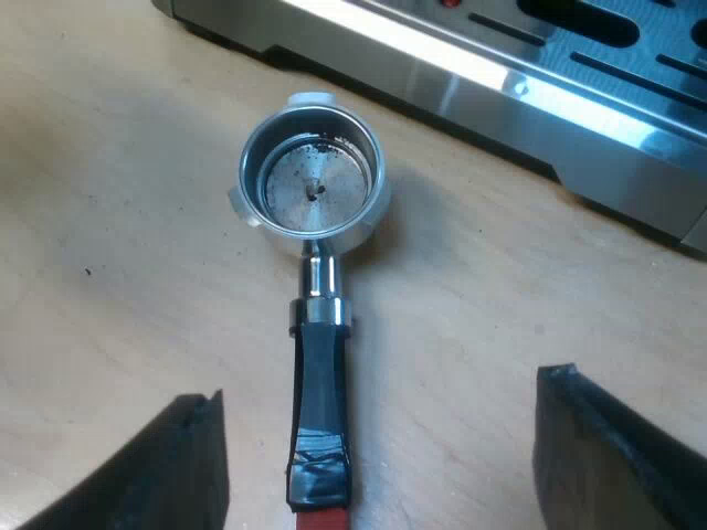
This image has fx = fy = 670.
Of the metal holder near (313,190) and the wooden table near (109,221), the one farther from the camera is the wooden table.
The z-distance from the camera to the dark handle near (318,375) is 268 mm.
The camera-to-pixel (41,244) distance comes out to 335 mm.
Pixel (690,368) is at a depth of 297 mm.
